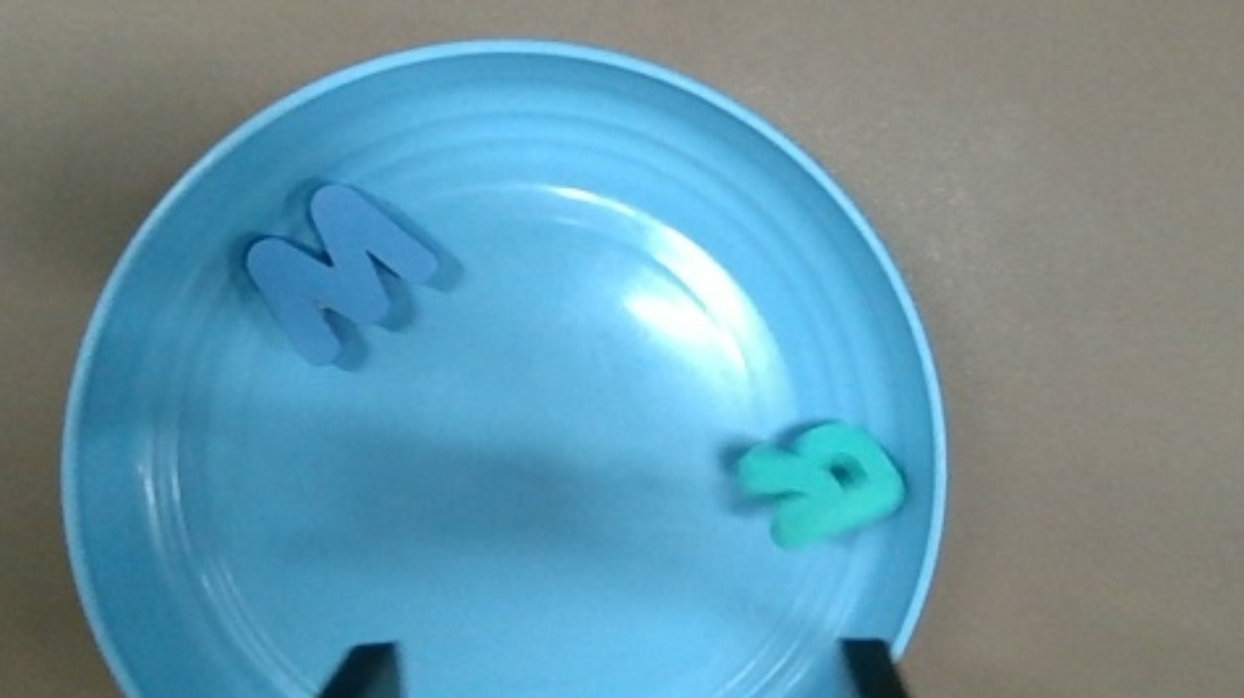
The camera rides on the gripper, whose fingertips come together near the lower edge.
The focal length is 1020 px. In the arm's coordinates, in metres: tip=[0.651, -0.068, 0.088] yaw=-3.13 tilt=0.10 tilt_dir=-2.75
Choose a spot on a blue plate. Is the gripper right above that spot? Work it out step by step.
Blue plate: at (500, 492)
Going straight down, the gripper lands at: (609, 520)
Error right in the image ≈ -0.027 m
Error up in the image ≈ 0.008 m
Image right, in the arm's axes = (cos(yaw), sin(yaw)) = (cos(-3.13), sin(-3.13)) = (-1.000, -0.012)
Image up, in the arm's axes = (-sin(yaw), cos(yaw)) = (0.012, -1.000)
Move = error right × image right + error up × image up = -0.027 × (-1.000, -0.012) + 0.008 × (0.012, -1.000) = (0.027, -0.008) m
Goal = tip + move = (0.651, -0.068) + (0.027, -0.008) = (0.678, -0.076) m
Length of the move = √(0.027² + (-0.008)²) = 0.028 m
Lined up (within 0.02 m)? 0.028 ≥ 0.02, so no
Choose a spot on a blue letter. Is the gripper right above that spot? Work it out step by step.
Blue letter: at (301, 288)
Going straight down, the gripper lands at: (609, 520)
Error right in the image ≈ -0.069 m
Error up in the image ≈ 0.060 m
Image right, in the arm's axes = (cos(yaw), sin(yaw)) = (cos(-3.13), sin(-3.13)) = (-1.000, -0.012)
Image up, in the arm's axes = (-sin(yaw), cos(yaw)) = (0.012, -1.000)
Move = error right × image right + error up × image up = -0.069 × (-1.000, -0.012) + 0.060 × (0.012, -1.000) = (0.070, -0.059) m
Goal = tip + move = (0.651, -0.068) + (0.070, -0.059) = (0.721, -0.127) m
Length of the move = √(0.070² + (-0.059)²) = 0.092 m
Lined up (within 0.02 m)? 0.092 ≥ 0.02, so no
